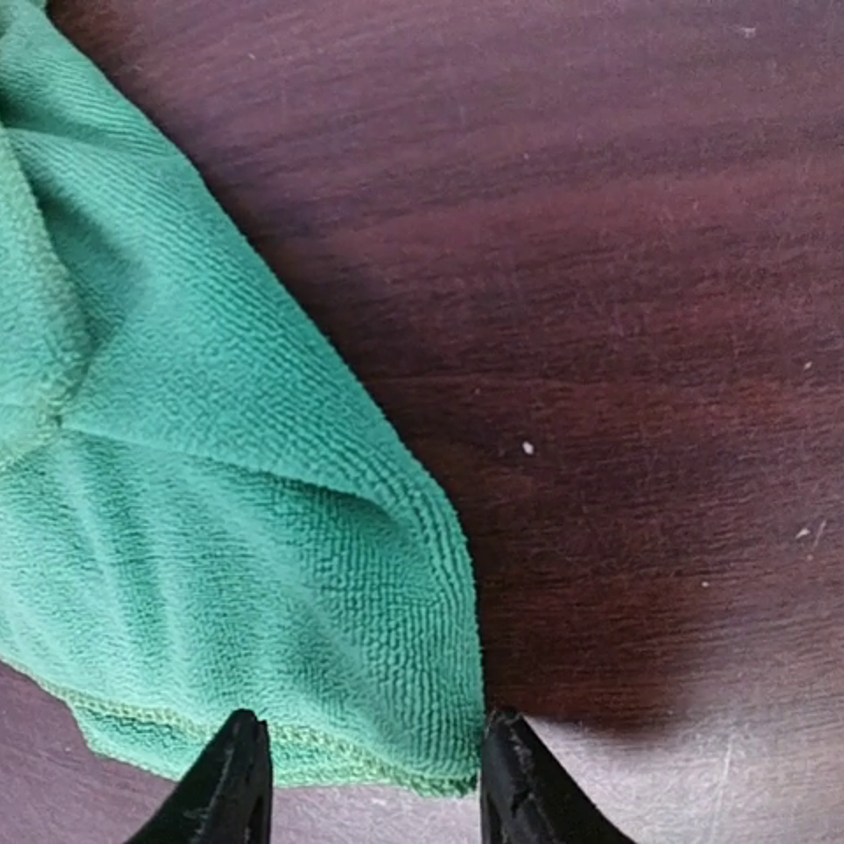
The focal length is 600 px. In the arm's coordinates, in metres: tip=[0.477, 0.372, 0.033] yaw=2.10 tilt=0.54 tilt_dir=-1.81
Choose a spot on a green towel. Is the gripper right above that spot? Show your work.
Green towel: at (48, 350)
Where the gripper would land: (375, 734)
Offset right in the picture ≈ -0.048 m
Offset up in the picture ≈ 0.068 m
Picture right, in the arm's axes = (cos(yaw), sin(yaw)) = (cos(2.10), sin(2.10)) = (-0.505, 0.863)
Picture up, in the arm's axes = (-sin(yaw), cos(yaw)) = (-0.863, -0.505)
Move = offset right × picture right + offset up × picture up = -0.048 × (-0.505, 0.863) + 0.068 × (-0.863, -0.505) = (-0.034, -0.076) m
Goal = tip + move = (0.477, 0.372) + (-0.034, -0.076) = (0.443, 0.296) m
Length of the move = √((-0.034)² + (-0.076)²) = 0.083 m
Lined up (within 0.02 m)? 0.083 ≥ 0.02, so no
